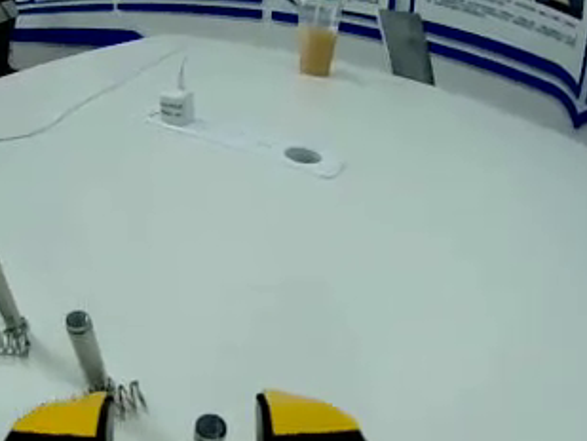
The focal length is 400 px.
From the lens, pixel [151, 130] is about 46.0cm away.
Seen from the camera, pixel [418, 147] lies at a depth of 52.5cm.
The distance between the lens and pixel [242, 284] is 26.5cm.
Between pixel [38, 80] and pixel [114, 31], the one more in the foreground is pixel [38, 80].
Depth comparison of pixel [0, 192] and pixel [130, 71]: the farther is pixel [130, 71].
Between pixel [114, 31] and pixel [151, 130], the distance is 275.4cm.
